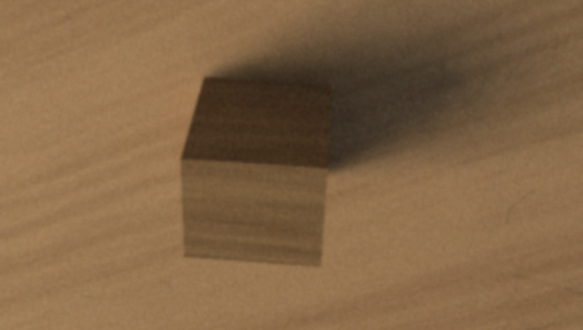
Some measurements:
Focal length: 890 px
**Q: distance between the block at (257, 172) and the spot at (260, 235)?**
12 millimeters

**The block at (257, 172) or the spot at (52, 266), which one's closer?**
The block at (257, 172)

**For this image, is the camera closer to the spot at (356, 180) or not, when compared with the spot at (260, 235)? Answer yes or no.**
No

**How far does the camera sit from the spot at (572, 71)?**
153 millimeters

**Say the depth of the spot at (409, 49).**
153 millimeters

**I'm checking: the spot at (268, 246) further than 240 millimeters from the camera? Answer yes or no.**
No

